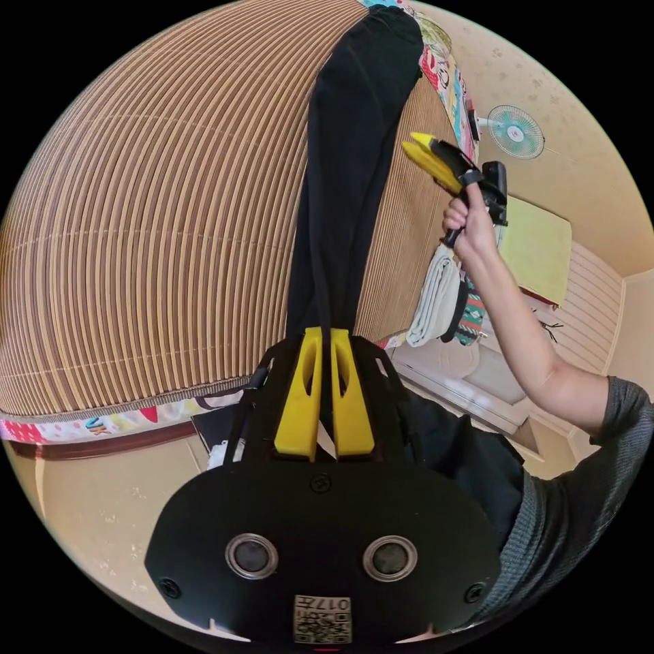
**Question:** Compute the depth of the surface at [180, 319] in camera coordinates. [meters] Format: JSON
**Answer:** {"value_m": 0.128}

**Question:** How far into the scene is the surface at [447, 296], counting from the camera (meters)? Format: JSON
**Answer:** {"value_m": 0.639}

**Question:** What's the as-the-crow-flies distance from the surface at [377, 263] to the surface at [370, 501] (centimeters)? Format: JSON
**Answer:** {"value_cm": 32.9}

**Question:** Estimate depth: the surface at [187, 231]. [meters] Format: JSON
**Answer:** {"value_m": 0.108}

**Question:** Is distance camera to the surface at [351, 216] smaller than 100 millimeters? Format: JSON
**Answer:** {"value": false}

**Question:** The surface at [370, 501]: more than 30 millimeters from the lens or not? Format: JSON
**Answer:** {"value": true}

